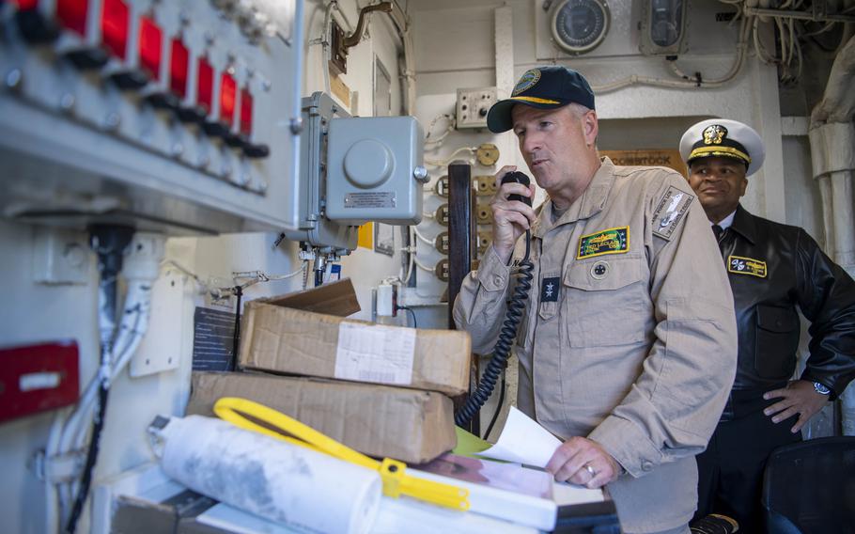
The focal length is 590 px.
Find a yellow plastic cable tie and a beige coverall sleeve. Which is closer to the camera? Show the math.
Yellow plastic cable tie: pixel (340, 451), depth: about 74.1 cm
Beige coverall sleeve: pixel (678, 349), depth: about 99.9 cm
Compare the depths: 74.1 < 99.9
Answer: yellow plastic cable tie
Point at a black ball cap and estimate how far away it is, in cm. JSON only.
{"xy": [541, 94], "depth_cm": 122.2}
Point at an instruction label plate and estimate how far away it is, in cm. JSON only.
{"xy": [370, 199], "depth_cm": 106.8}
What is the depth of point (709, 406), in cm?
99.7
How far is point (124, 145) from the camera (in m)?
0.555
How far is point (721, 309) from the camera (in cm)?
102.2
